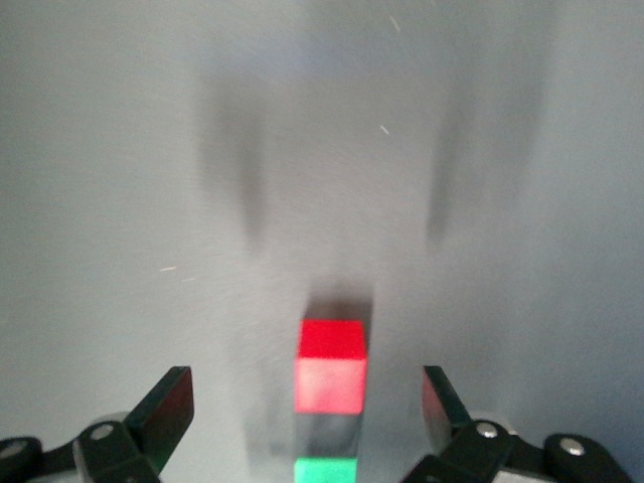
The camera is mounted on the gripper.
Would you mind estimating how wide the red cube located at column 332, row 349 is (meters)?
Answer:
0.03 m.
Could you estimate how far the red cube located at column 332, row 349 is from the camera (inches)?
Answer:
8 in.
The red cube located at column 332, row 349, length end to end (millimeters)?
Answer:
48 mm.
